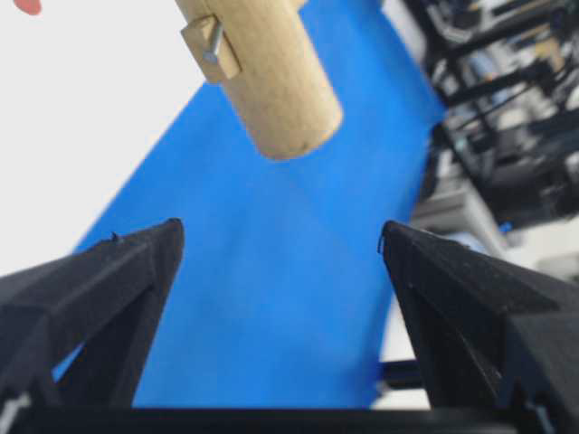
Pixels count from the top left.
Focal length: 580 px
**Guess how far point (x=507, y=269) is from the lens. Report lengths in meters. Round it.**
0.11 meters.

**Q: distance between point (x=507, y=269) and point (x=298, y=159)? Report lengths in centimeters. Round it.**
44 centimeters.

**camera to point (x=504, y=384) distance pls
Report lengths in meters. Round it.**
0.09 meters.

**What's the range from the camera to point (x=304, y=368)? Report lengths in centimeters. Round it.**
48 centimeters.

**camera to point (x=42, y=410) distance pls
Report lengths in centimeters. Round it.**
9 centimeters.

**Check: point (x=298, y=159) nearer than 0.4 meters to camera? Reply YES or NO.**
NO.

